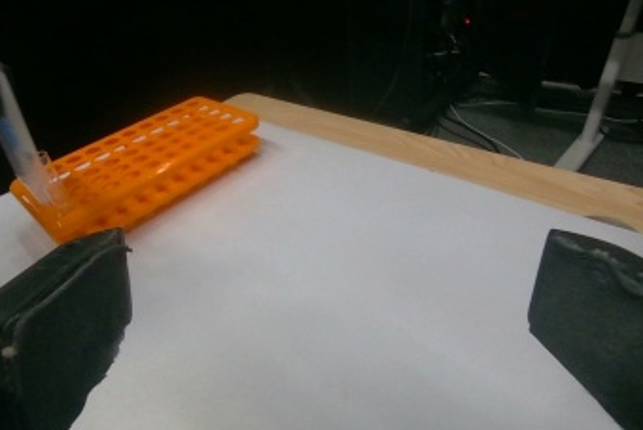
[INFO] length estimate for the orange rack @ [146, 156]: 0.240 m
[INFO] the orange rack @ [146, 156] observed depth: 0.419 m
